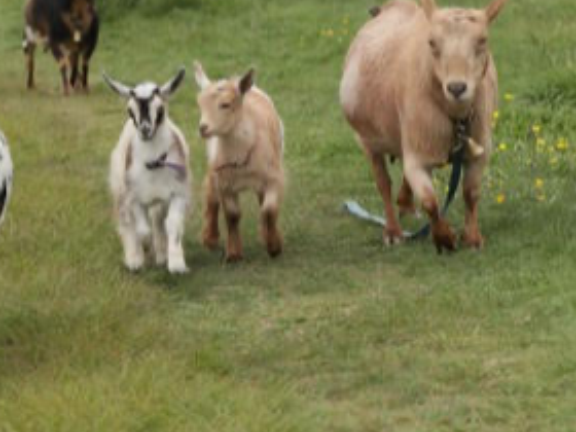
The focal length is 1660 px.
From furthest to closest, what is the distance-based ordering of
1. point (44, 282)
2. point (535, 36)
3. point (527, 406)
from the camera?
point (535, 36) → point (44, 282) → point (527, 406)

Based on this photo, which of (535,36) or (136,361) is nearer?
(136,361)

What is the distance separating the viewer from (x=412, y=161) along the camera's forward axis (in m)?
10.4

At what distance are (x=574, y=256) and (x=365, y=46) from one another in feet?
8.28

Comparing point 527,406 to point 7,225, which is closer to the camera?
point 527,406

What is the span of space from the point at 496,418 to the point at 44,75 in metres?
12.5

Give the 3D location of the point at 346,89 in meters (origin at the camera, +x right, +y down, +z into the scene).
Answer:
(0.41, -0.88, 11.46)

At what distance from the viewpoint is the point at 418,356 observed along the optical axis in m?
8.22

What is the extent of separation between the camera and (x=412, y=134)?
34.2 feet

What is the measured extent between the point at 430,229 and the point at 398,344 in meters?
2.11

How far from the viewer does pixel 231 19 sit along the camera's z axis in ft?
66.3

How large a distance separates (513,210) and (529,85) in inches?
157

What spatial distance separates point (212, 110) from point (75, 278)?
1381mm

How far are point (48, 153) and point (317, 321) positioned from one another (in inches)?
220

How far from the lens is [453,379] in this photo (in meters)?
7.87

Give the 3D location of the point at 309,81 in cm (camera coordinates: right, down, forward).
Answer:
(22, -136, 1669)

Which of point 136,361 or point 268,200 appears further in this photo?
point 268,200

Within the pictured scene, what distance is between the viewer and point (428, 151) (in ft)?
34.1

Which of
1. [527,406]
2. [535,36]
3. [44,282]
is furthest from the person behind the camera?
[535,36]

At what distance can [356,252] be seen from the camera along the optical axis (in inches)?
421

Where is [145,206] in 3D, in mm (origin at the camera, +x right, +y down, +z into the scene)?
(-891, -58, 10325)

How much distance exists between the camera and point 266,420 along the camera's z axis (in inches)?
280

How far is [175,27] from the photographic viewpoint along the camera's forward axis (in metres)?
20.0
